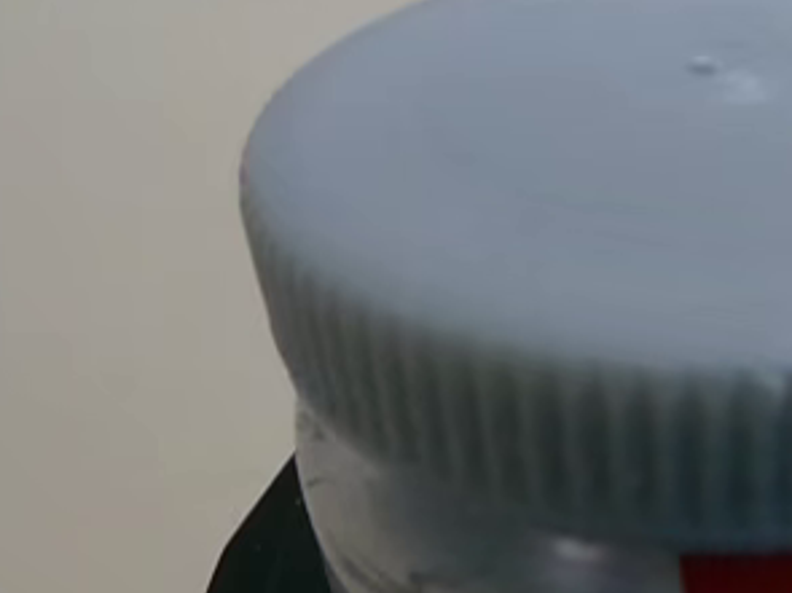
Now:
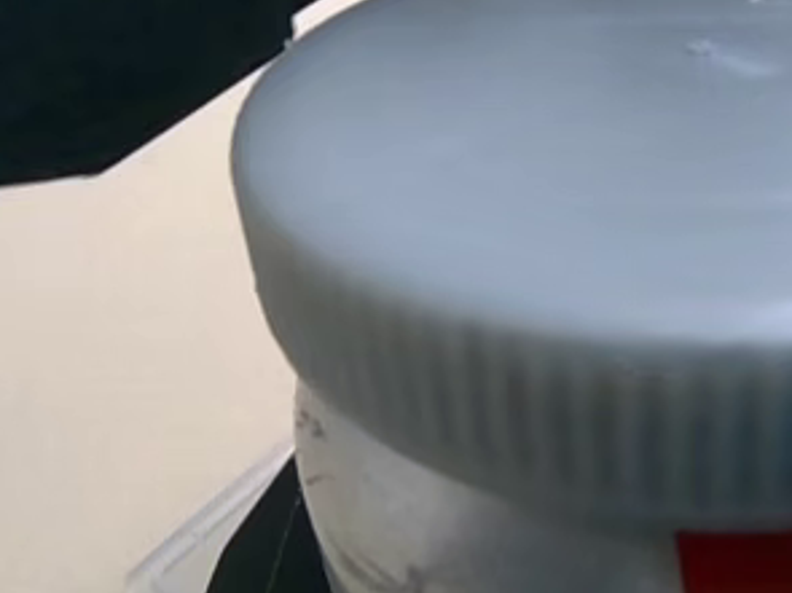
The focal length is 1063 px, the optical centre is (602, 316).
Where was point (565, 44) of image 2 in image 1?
moved
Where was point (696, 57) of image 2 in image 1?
moved
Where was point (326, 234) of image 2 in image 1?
moved
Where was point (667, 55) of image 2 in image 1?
moved
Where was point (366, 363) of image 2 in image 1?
on the gripper
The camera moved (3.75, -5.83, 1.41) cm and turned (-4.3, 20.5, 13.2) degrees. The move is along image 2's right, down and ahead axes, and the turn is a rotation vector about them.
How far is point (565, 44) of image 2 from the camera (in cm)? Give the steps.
Match in image 1: it moved, so can't triangulate
Depth ≈ 7.5 cm
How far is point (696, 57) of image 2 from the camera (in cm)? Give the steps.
Match in image 1: it moved, so can't triangulate
Depth ≈ 7.3 cm
